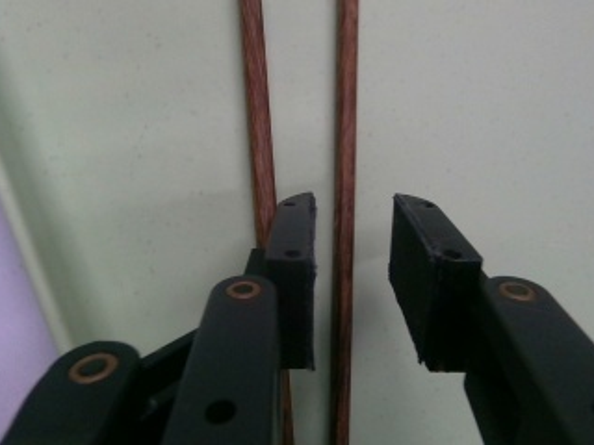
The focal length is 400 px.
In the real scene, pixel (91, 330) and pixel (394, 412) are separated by 8.2 cm, point to point.
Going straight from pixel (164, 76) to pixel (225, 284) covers 6.5 cm.
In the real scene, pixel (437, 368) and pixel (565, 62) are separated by 14.4 cm, point to point.
